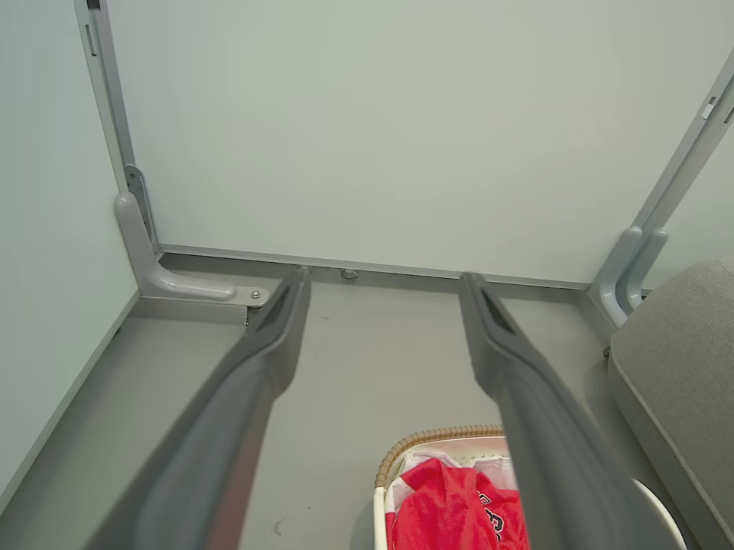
<question>the surface at (507, 271) or the surface at (594, 458) nearer to camera</question>
<answer>the surface at (594, 458)</answer>
<question>Could you estimate how far the surface at (69, 98) is from the camera? A rough figure will do.</question>
<answer>approximately 44 centimetres</answer>
<question>How far do you reckon the surface at (525, 211) is from the surface at (82, 347)? A rough figure will do.</question>
<answer>approximately 79 centimetres</answer>
<question>How far apart, point to point, are the surface at (69, 98) and the surface at (507, 271)? A rough figure will do.</question>
<answer>approximately 80 centimetres</answer>
